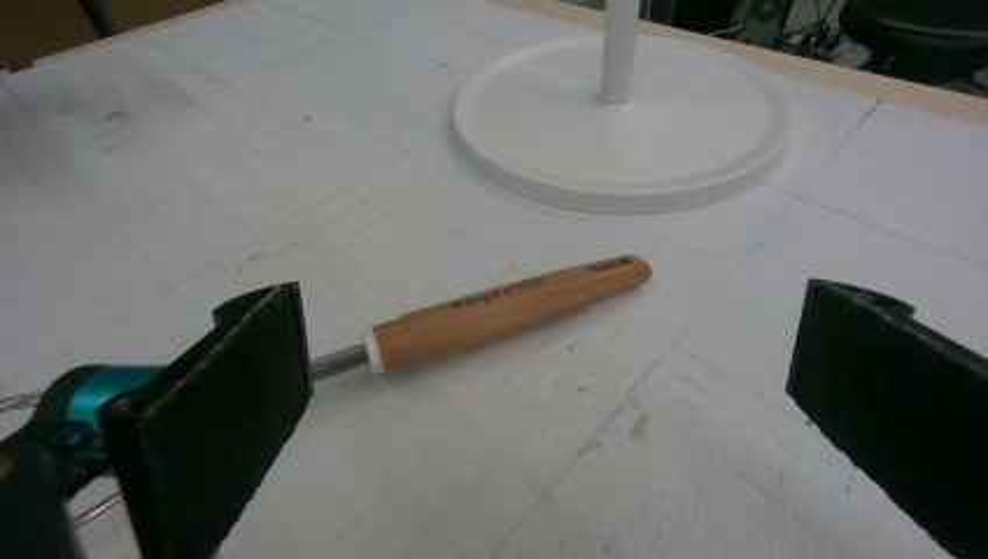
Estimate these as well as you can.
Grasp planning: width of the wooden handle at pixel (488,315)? 0.7 in
